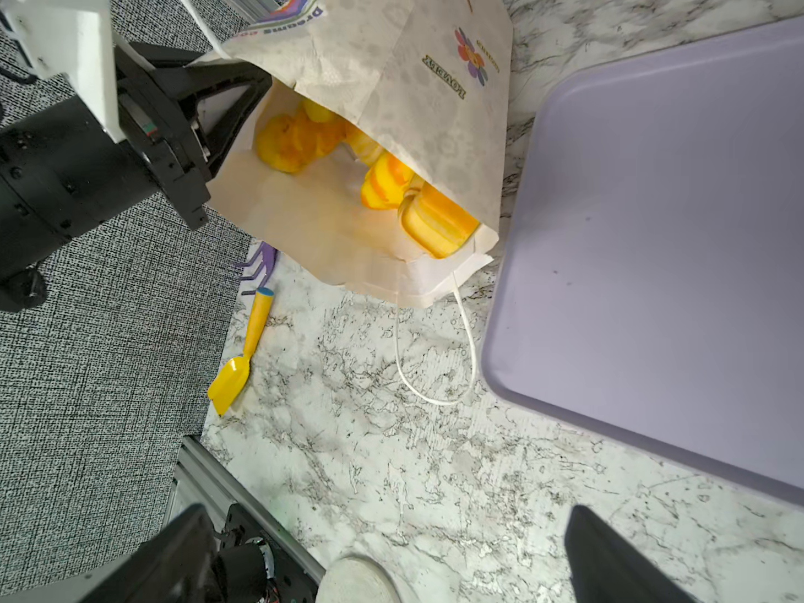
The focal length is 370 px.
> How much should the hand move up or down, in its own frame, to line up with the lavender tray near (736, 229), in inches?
Shift 1.1 inches up.
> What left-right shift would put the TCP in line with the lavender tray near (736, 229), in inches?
About 8.8 inches right.
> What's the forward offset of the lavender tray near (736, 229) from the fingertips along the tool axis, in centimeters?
The lavender tray near (736, 229) is 17.2 centimeters ahead.
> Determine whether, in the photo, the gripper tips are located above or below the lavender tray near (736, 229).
The gripper tips appear below the lavender tray near (736, 229) in the photo.
